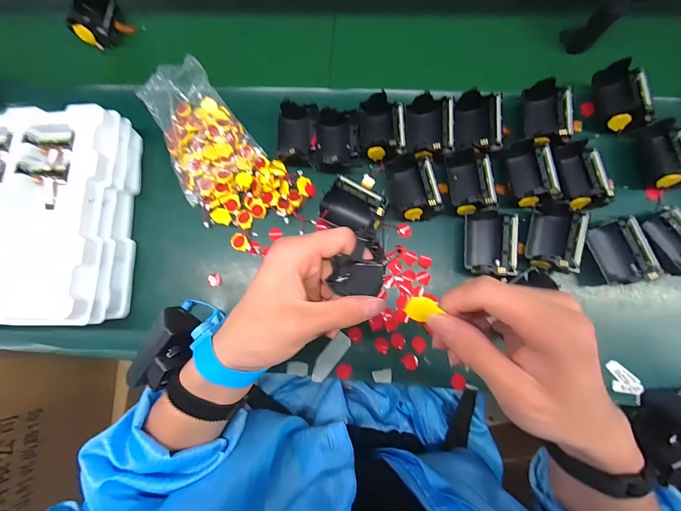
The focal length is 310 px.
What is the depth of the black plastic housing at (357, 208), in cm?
36.7
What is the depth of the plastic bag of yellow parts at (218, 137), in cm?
38.6
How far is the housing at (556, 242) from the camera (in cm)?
34.3
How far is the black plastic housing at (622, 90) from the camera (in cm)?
36.4
